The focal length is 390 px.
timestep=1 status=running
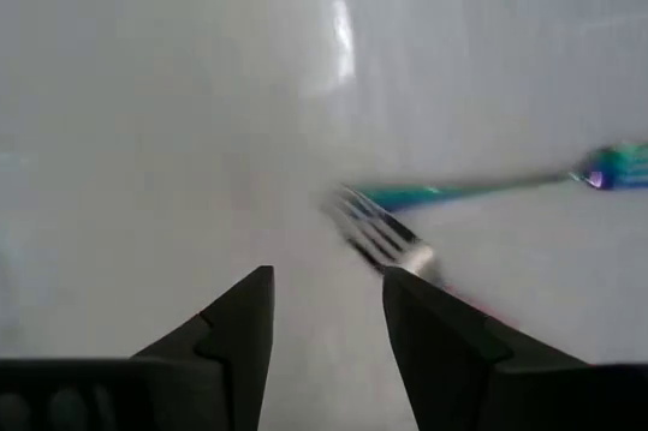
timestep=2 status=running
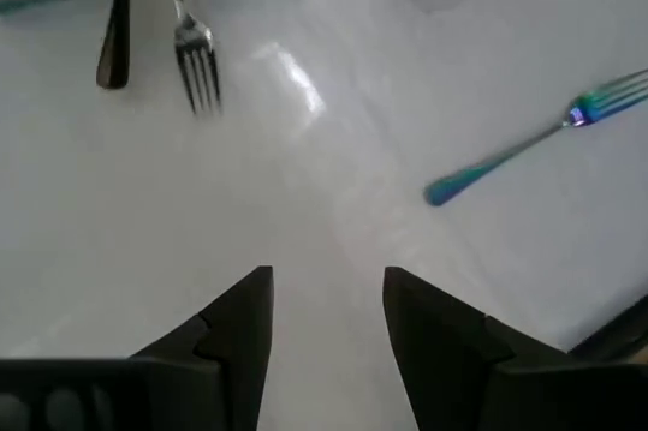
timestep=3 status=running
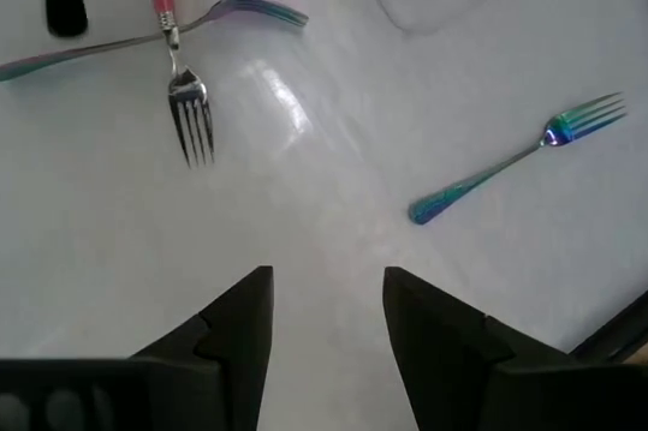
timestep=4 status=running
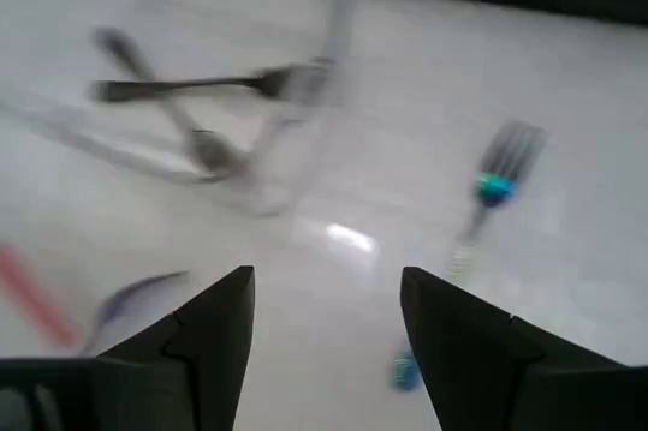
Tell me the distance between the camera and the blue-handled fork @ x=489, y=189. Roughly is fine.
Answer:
25 cm
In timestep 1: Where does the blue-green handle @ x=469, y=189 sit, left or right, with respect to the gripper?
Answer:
right
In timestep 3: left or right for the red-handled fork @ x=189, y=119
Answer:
left
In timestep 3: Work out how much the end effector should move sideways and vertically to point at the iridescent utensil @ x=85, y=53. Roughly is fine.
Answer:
15 cm to the left and 7 cm up
